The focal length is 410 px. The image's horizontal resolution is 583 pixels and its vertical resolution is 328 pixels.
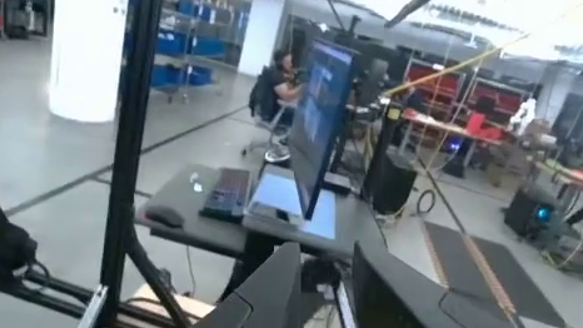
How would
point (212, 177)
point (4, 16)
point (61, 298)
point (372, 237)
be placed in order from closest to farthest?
point (61, 298)
point (372, 237)
point (212, 177)
point (4, 16)

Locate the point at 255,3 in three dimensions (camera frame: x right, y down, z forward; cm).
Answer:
(-51.0, -227.7, 589.2)

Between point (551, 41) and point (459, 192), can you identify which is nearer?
point (551, 41)

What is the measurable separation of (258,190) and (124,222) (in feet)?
2.290

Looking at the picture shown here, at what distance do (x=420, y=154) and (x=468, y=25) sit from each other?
6.141 ft

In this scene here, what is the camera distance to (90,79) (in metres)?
4.670

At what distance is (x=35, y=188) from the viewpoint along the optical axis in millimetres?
3176

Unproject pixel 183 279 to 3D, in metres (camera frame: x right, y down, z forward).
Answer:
(-0.660, 0.705, 2.415)

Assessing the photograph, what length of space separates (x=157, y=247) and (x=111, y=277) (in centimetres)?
195.5

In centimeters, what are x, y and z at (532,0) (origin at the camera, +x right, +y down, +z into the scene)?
(282.6, -191.2, 485.3)

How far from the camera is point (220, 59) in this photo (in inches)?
243.87

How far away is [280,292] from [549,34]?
6046 mm

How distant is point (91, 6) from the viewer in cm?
446.7

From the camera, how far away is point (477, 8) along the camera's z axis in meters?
5.181

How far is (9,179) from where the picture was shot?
3197mm

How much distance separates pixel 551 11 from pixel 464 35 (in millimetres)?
958

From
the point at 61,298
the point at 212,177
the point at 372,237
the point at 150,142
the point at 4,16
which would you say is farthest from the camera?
the point at 4,16

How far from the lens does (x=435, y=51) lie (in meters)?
5.508

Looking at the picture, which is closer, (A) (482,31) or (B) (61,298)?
(B) (61,298)

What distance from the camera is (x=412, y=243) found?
4.024 m

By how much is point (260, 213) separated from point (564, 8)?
16.902 ft

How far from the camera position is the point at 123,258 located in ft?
2.653
